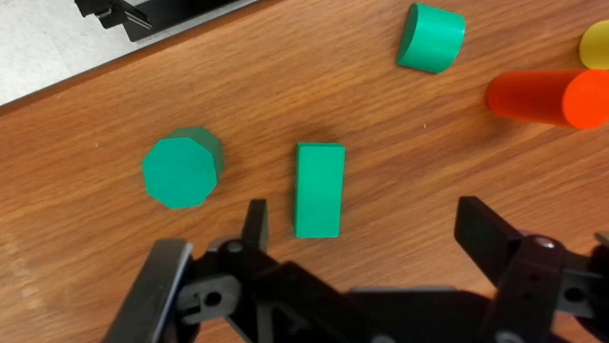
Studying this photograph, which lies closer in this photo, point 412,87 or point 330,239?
point 412,87

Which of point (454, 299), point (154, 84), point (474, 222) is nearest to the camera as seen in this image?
point (454, 299)

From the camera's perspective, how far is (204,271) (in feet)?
0.357

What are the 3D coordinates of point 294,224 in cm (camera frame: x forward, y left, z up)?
(25.2, 0.8, -3.7)

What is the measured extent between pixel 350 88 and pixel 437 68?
2.21 inches

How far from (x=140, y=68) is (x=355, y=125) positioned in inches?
5.53

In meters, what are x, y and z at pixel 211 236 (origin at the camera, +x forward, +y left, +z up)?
(0.247, 0.067, -0.045)

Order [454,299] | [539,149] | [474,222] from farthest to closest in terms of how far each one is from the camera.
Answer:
[539,149] > [474,222] > [454,299]

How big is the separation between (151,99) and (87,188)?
7.3cm

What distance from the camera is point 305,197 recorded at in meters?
0.227

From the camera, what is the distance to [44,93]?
0.702 ft

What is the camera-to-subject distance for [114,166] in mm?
226

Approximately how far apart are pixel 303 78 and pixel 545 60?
16.8 centimetres

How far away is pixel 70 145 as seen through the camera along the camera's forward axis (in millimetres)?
220

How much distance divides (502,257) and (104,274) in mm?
247

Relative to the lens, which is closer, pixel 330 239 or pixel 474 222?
pixel 474 222

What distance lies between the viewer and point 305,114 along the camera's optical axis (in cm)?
23.1

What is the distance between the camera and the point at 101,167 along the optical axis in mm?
225

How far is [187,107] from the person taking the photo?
22.2cm

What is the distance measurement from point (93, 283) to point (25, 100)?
128 mm

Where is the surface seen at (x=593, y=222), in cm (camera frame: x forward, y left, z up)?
(28.1, -23.1, -4.0)

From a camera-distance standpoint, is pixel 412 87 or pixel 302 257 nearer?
pixel 412 87

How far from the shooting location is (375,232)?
0.861 feet
